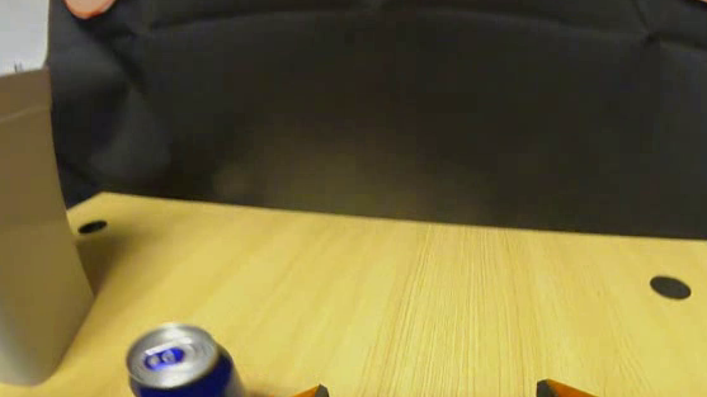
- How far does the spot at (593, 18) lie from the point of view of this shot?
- 31.4 cm
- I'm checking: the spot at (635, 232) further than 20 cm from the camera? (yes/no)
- Yes
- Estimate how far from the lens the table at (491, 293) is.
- 36.1 cm
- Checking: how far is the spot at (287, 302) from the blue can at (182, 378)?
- 20.6 cm
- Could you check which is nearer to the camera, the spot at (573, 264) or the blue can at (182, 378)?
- The blue can at (182, 378)
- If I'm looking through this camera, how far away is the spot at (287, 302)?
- 36.5 cm
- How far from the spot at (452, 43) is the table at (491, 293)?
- 28.4 cm
